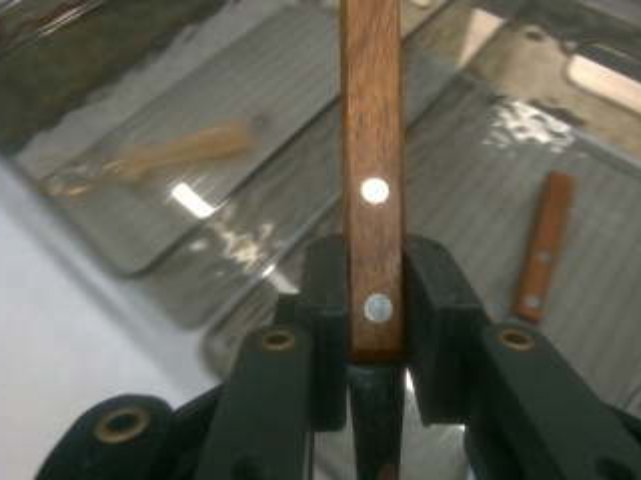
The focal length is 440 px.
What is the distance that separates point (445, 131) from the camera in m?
0.281

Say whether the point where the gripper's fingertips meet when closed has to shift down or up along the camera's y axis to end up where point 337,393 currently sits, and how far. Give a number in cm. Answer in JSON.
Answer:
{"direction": "down", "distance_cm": 2.0}

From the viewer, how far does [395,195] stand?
90mm

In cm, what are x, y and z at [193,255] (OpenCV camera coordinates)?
(-7.2, 0.9, 25.1)

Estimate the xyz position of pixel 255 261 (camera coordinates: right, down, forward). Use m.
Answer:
(-0.036, 0.012, 0.247)

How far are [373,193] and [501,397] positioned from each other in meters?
0.046

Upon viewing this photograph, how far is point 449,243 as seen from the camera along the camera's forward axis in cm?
24.8

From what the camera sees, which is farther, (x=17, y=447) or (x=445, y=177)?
(x=445, y=177)

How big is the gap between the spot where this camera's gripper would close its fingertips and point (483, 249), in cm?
15.6

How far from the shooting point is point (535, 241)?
9.10 inches

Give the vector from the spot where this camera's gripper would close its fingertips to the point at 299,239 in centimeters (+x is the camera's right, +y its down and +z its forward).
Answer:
(-2.4, -0.7, 14.1)

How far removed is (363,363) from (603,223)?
0.231 metres

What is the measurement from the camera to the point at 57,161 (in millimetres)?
280

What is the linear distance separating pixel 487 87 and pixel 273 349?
284 millimetres

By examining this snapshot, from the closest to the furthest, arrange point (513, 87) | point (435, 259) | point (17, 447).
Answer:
point (435, 259), point (17, 447), point (513, 87)

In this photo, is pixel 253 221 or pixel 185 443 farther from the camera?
pixel 253 221

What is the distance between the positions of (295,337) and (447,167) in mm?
228

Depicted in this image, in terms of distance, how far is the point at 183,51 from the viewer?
0.998ft

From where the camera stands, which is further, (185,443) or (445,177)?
(445,177)

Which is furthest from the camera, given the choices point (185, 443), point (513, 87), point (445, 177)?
point (513, 87)

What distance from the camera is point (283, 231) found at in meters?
0.255

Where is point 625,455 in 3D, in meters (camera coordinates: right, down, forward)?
(0.033, 0.024, 0.046)

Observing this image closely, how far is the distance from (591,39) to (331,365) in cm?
26.0

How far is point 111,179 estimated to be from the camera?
27.6 centimetres

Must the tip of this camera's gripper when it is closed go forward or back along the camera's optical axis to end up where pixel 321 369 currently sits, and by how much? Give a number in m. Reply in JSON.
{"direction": "back", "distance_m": 0.038}

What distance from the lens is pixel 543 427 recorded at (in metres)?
0.050

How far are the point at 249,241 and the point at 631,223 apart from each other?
8.87 inches
